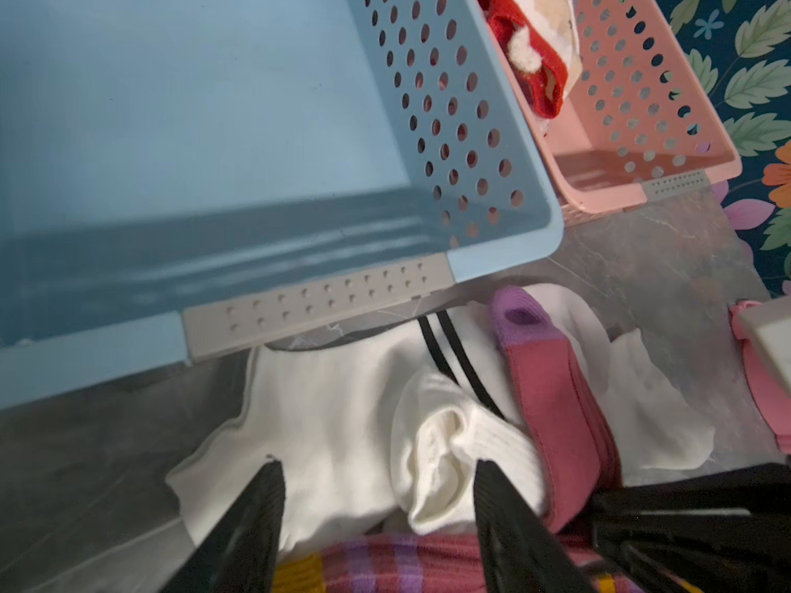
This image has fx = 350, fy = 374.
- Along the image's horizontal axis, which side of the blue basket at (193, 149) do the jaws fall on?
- right
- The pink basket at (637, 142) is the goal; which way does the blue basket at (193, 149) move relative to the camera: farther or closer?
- farther
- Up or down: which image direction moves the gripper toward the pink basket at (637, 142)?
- up
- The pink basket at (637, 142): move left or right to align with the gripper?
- left
